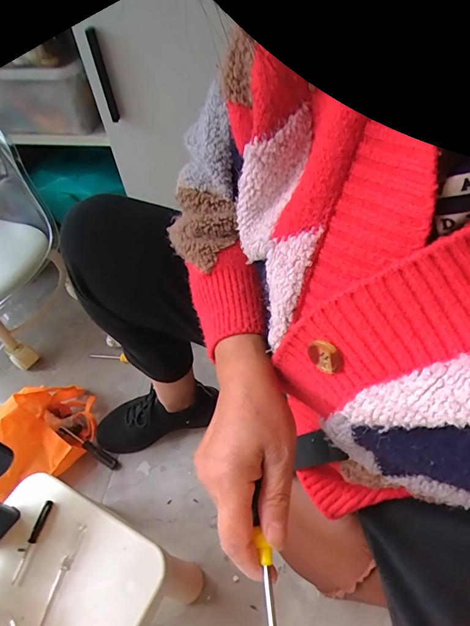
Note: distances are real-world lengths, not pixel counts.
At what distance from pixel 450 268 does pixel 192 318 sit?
0.39 meters

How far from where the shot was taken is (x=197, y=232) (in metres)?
0.35

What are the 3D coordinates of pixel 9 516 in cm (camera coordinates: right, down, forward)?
(-27.8, 25.2, 47.4)

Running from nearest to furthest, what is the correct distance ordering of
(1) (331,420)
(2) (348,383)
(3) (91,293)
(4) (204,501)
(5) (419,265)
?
(5) (419,265) < (2) (348,383) < (1) (331,420) < (3) (91,293) < (4) (204,501)

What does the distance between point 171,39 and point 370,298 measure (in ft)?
2.45

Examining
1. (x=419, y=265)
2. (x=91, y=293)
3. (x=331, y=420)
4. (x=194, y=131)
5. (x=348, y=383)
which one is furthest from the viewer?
(x=91, y=293)

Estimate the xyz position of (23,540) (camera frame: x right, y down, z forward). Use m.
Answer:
(-0.256, 0.275, 0.464)

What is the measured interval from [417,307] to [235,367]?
0.14 meters

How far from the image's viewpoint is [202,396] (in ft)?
2.41

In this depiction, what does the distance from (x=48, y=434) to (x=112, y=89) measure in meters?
0.64

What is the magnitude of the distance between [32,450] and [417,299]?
2.293 ft

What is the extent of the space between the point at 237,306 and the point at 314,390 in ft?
0.30

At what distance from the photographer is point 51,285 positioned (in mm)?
1053

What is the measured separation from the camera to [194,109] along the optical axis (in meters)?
0.81

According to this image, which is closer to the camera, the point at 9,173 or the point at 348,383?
the point at 348,383

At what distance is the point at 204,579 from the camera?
0.61m

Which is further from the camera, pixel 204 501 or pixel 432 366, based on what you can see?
pixel 204 501

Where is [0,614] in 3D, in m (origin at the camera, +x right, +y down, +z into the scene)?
(-0.258, 0.332, 0.422)

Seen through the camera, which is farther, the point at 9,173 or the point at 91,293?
the point at 9,173

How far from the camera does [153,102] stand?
749 millimetres

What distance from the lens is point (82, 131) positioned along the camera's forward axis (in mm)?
790

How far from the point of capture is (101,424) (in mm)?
764

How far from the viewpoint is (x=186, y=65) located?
76.2cm
